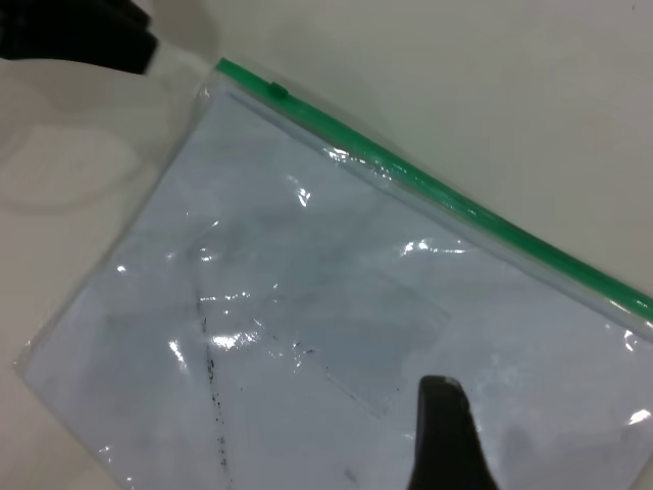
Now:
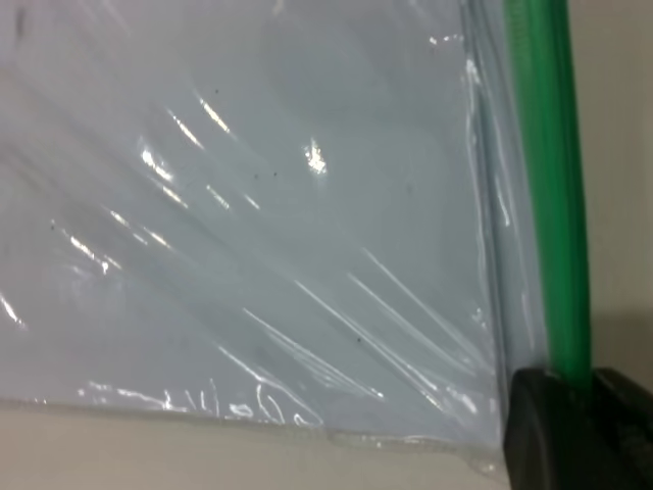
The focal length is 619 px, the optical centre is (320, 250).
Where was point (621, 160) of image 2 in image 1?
out of view
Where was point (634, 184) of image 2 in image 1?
out of view
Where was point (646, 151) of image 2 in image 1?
out of view
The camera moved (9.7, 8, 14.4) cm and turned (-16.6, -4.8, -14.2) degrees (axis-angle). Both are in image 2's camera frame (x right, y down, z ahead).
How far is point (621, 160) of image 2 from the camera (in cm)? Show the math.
Same point in image 1: out of view, so can't triangulate
Estimated depth ≈ 14.0 cm
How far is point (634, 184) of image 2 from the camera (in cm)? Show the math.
Same point in image 1: out of view, so can't triangulate
Estimated depth ≈ 13.9 cm
